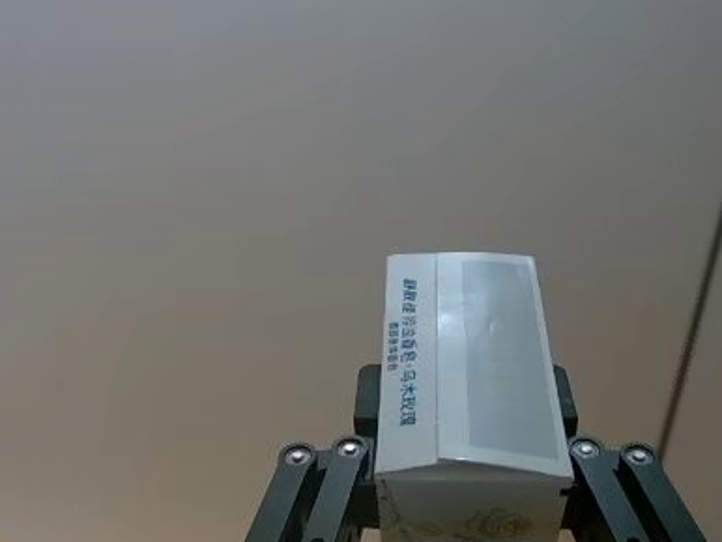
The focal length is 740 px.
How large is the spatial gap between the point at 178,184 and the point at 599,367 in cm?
27.6

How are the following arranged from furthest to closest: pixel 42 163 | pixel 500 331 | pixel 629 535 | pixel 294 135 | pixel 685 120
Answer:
pixel 42 163
pixel 294 135
pixel 685 120
pixel 500 331
pixel 629 535

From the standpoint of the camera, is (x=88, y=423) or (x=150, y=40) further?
(x=88, y=423)

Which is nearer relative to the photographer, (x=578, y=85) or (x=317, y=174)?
(x=578, y=85)

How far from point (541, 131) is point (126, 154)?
252 millimetres

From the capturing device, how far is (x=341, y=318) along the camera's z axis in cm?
45.0

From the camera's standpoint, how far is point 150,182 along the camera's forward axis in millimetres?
461

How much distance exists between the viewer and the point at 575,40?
0.398 meters

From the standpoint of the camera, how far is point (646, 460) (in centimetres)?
14.1

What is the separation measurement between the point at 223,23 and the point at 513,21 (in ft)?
0.559

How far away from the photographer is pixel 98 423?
49.5 cm

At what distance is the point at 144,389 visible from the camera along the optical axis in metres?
0.484

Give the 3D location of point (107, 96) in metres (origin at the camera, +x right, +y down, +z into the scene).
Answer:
(-0.155, -0.108, 0.459)

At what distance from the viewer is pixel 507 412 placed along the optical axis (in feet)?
0.459

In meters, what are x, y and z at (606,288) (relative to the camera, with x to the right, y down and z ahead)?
(0.142, 0.010, 0.416)

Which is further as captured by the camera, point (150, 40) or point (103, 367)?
point (103, 367)

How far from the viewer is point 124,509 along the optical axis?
1.644ft

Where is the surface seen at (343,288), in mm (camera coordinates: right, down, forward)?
(-10, 10, 447)

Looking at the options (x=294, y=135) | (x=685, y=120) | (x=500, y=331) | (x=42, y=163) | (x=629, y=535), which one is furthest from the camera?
(x=42, y=163)

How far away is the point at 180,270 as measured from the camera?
46.6cm

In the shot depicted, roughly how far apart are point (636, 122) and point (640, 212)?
0.051 m

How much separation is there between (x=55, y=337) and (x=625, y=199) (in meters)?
0.367

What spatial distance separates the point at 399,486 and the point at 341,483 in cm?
1.2
